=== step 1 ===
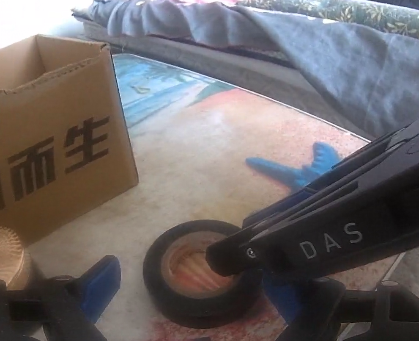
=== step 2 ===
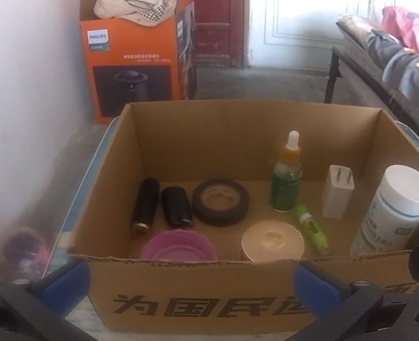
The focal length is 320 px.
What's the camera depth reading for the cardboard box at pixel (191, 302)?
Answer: approx. 19.9 cm
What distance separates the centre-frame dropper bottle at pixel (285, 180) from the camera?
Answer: approx. 33.1 cm
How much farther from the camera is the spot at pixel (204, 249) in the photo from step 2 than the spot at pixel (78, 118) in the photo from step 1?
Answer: 10.9 cm
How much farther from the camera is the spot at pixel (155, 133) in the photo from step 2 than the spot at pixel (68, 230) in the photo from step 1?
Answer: 15.1 cm
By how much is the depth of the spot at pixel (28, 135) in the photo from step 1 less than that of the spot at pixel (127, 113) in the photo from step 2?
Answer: 15.9 cm
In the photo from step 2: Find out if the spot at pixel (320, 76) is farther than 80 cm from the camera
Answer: yes
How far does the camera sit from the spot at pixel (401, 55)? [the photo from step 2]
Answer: approx. 74.5 cm
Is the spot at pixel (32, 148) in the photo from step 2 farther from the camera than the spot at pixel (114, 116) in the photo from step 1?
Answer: yes
